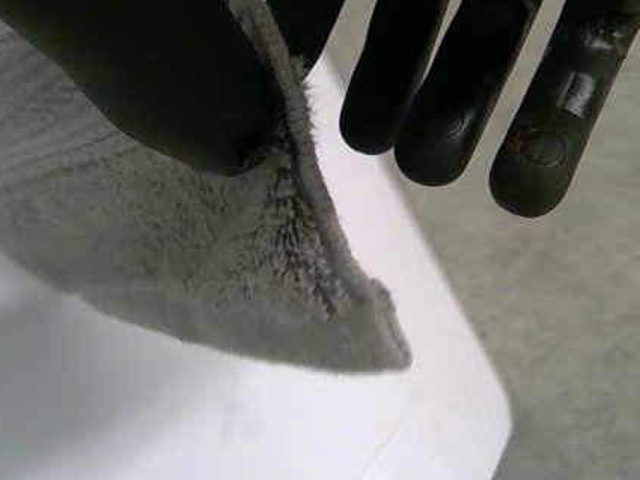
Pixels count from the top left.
How far away does the point at (548,220) sit from the point where this was shot?
1) 30 cm 2) 65 cm
2
Estimate how far from the lens the point at (173,417) is.
1) 78 cm 2) 163 cm 3) 37 cm 4) 340 cm
3
How far does the camera sit from the point at (420,279)?
1) 68 cm 2) 128 cm
1
Let me know the depth of the point at (610,449).
1) 109 cm 2) 69 cm
2
Estimate the camera's range to the point at (432,385).
1) 124 cm 2) 61 cm
2
Which is closest to the camera between the point at (182,414) and the point at (444,220)?
1) the point at (444,220) 2) the point at (182,414)
2
I'd like to know the distance between the point at (548,220) and the point at (420,279).
1) 32 cm 2) 16 cm
2
